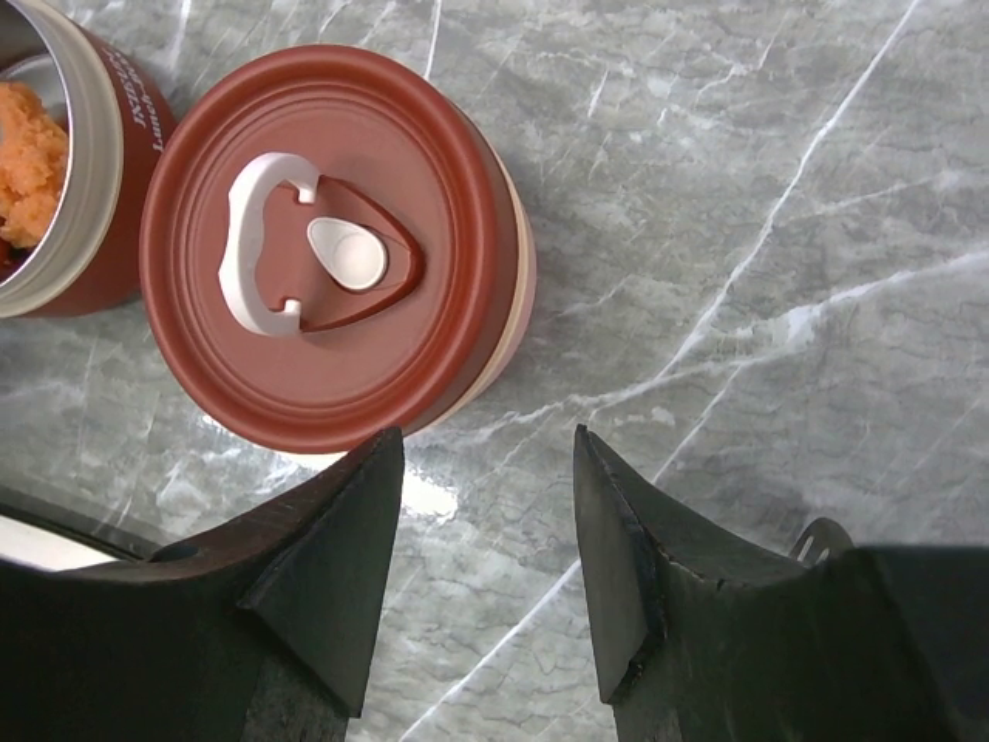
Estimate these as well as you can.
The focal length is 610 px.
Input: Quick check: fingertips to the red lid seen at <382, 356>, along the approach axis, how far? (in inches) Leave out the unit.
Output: 1.1
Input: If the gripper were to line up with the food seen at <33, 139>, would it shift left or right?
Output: left
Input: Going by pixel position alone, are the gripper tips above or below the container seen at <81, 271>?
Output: Below.
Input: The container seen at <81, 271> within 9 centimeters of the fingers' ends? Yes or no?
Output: No.
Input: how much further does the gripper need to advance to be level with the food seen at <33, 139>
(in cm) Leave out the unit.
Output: 12.0
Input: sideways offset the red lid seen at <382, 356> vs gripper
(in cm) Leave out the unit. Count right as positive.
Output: -2.9
